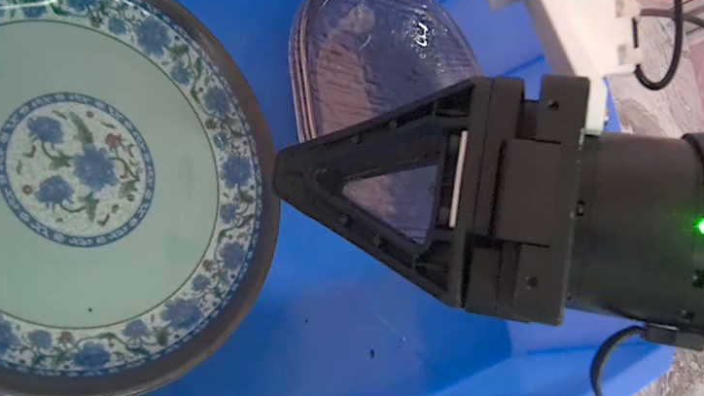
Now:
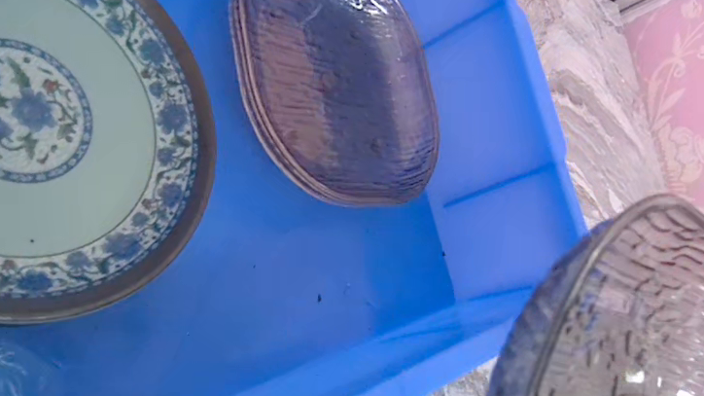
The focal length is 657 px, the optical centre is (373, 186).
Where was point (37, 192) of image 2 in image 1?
[97, 256]
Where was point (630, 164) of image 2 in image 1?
hidden
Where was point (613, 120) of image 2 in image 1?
hidden
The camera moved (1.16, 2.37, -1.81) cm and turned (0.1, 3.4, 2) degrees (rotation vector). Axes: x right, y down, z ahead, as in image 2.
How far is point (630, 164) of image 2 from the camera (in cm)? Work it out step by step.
Match in image 1: hidden, so can't triangulate
Depth ≈ 70.0 cm
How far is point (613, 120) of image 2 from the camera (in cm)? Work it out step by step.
Match in image 1: hidden, so can't triangulate
Depth ≈ 69.7 cm
